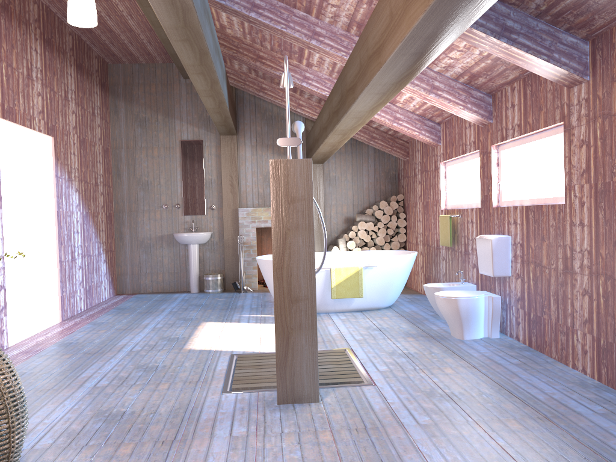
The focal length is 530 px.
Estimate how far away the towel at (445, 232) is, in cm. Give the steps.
Opposite edges: (445, 214), (445, 246)
True size ~ 36.5 cm
Size in pixels = 246 - 214 = 32 px
Depth = focal length * true size / size in pixels = 530 * 36.5 / 32 = 604.5 cm
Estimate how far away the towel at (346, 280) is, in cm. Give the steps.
Opposite edges: (346, 266), (346, 298)
True size ~ 35.3 cm
Size in pixels = 298 - 266 = 32 px
Depth = focal length * true size / size in pixels = 530 * 35.3 / 32 = 584.7 cm
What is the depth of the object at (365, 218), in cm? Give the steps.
Opposite edges: (355, 217), (376, 219)
True size ~ 32.7 cm
Size in pixels = sqrt((376 - 355)**2 + (219 - 217)**2) = 21 px
Depth = focal length * true size / size in pixels = 530 * 32.7 / 21 = 825.3 cm
